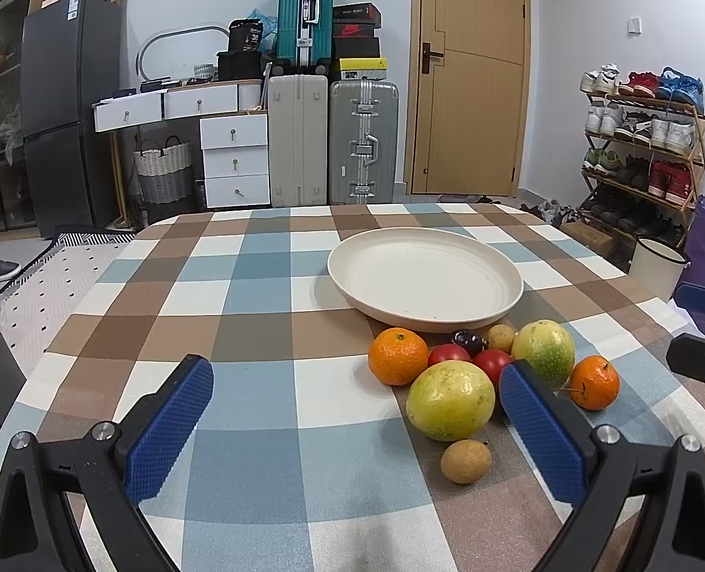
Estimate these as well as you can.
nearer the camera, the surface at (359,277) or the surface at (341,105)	The surface at (359,277).
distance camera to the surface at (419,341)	29 centimeters.
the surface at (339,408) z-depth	27 centimeters.
